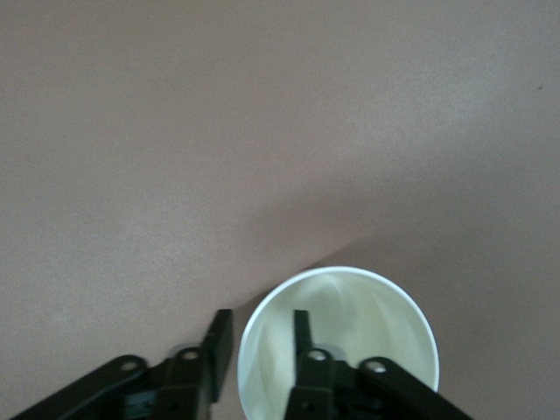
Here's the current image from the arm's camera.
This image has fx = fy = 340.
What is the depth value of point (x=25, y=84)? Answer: 0.212 meters
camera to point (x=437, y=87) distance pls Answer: 0.222 meters
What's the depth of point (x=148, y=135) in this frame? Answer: 0.213 meters
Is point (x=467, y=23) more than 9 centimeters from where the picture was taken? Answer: yes
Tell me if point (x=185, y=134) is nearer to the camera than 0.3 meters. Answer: yes
